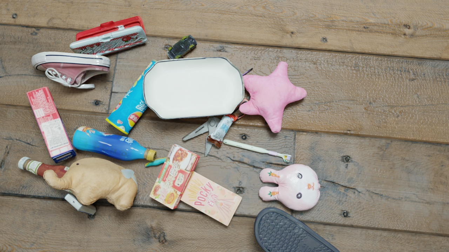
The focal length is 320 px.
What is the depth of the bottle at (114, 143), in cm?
86.5
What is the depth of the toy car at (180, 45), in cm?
92.9
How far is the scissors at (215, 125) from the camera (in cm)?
89.6
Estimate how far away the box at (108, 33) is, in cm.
90.7
